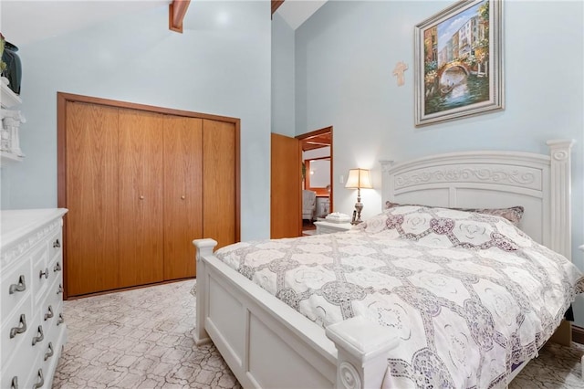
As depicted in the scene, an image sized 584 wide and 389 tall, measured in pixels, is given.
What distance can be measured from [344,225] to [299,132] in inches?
78.7

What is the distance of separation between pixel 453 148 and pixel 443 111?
353 mm

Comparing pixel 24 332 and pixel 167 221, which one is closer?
pixel 24 332

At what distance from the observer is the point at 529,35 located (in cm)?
213

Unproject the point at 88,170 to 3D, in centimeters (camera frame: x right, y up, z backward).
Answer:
(-191, 23, -271)

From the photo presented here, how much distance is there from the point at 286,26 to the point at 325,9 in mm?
782

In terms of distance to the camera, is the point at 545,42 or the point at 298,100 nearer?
the point at 545,42

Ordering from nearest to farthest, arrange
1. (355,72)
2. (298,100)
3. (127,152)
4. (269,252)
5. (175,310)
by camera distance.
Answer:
1. (269,252)
2. (175,310)
3. (127,152)
4. (355,72)
5. (298,100)

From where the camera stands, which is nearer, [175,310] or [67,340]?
[67,340]

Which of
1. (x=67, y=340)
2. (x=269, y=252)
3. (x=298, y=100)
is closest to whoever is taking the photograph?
(x=269, y=252)

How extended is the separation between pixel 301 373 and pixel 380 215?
5.66 feet

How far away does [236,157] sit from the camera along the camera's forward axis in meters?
3.55

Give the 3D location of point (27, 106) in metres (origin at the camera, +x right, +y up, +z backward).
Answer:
(-2.25, 0.75, -2.46)

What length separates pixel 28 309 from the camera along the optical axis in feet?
3.61

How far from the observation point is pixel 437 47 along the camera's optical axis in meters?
2.68

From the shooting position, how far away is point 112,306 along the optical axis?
2.51m

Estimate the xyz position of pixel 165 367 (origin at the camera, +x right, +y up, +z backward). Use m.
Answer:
(-0.74, -1.01, -1.68)

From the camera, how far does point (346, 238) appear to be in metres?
2.13

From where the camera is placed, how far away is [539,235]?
2006 millimetres

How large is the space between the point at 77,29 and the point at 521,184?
3.96 meters

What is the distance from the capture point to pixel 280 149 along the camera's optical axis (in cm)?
431

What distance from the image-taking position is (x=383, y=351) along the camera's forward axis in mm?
650

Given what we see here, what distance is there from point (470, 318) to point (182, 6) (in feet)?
11.2
